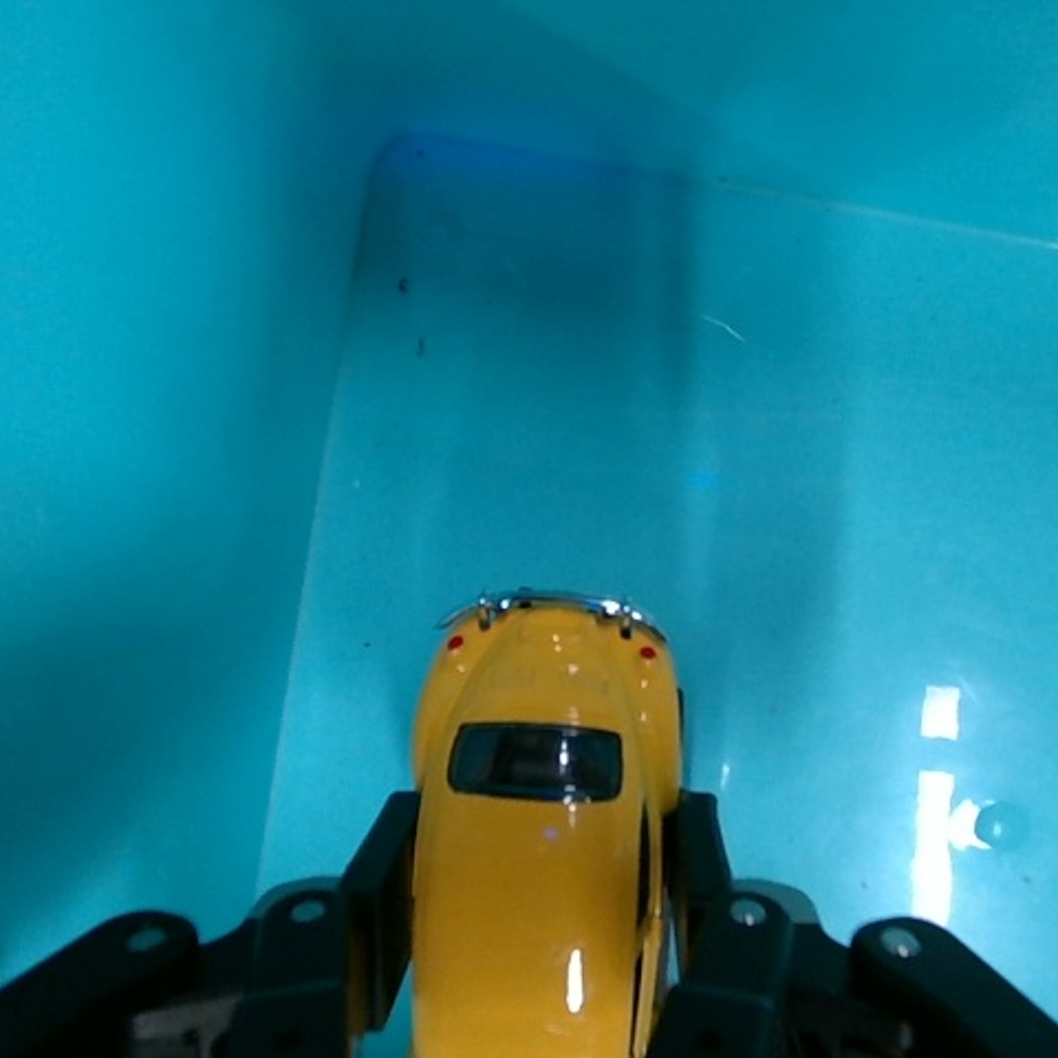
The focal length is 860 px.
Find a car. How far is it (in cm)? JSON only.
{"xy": [545, 750], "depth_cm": 13.5}
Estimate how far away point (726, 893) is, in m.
0.120
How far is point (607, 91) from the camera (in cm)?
14.6
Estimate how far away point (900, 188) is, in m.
0.159
